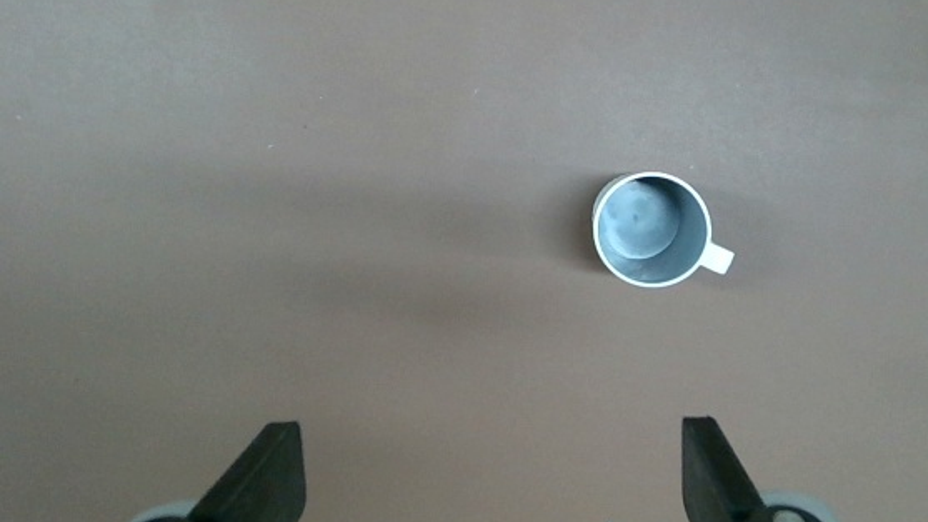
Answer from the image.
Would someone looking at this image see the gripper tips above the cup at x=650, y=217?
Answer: no
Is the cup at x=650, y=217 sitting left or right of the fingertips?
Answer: right
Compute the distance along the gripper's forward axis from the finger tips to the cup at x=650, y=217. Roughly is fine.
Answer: about 38 centimetres
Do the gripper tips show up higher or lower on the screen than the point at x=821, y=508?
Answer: higher
